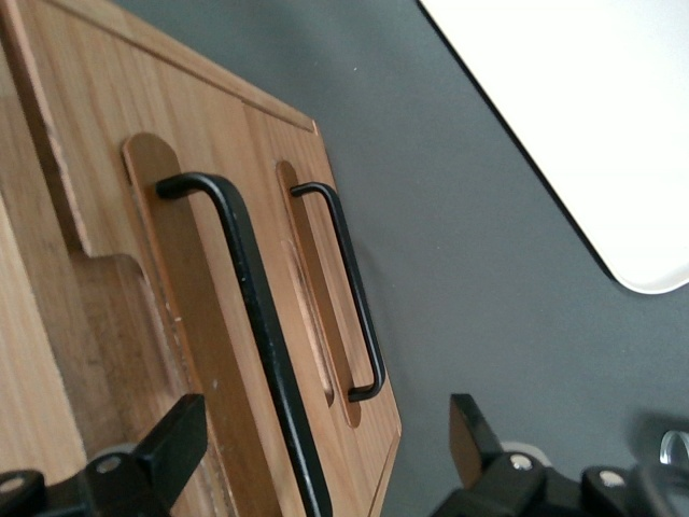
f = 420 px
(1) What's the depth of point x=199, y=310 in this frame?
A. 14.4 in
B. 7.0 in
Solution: B
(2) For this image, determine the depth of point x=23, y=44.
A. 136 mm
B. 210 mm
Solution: A
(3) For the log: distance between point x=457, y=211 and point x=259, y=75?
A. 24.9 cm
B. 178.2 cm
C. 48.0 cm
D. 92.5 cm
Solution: A
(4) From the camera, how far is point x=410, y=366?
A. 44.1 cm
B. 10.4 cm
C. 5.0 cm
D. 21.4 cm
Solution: A
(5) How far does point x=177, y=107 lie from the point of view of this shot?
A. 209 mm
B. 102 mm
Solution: A
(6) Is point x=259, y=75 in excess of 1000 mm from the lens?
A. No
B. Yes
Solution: A
